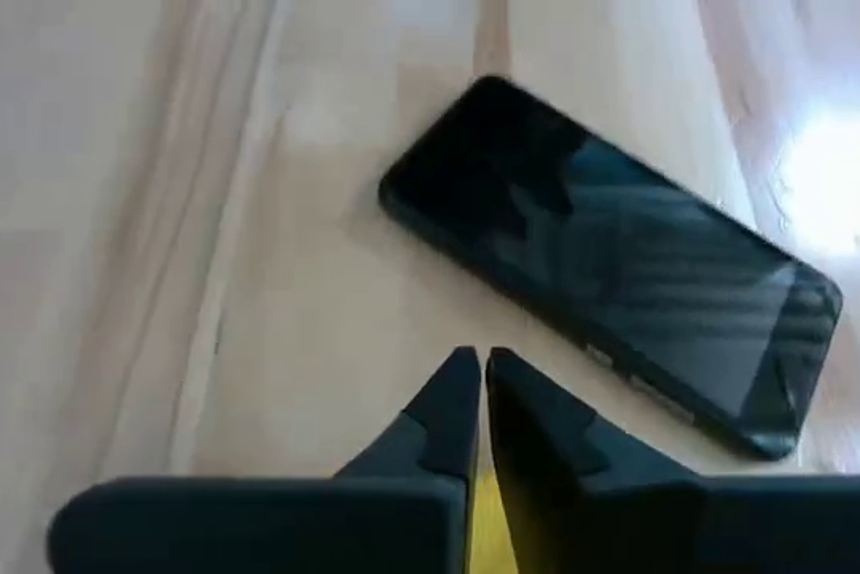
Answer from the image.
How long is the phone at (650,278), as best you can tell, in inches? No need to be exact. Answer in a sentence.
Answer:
The estimate for the length of the phone at (650,278) is 6 inches.
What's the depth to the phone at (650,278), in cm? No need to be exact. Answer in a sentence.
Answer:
The phone at (650,278) appears at a camera distance of 17 centimetres.
